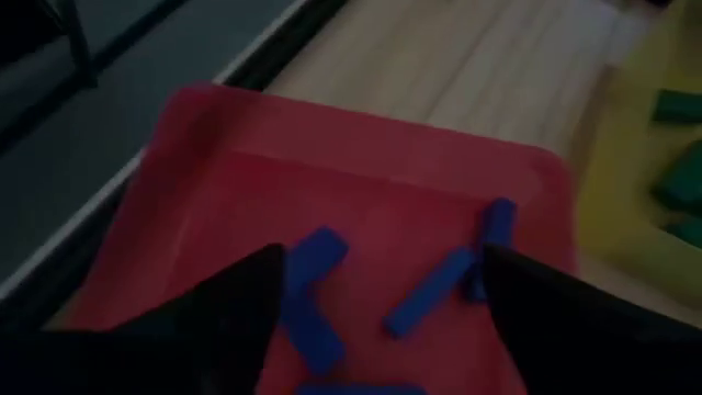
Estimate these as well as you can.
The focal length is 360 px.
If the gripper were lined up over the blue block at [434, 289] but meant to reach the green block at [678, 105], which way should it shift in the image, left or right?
right
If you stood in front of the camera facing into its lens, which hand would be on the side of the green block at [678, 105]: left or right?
left
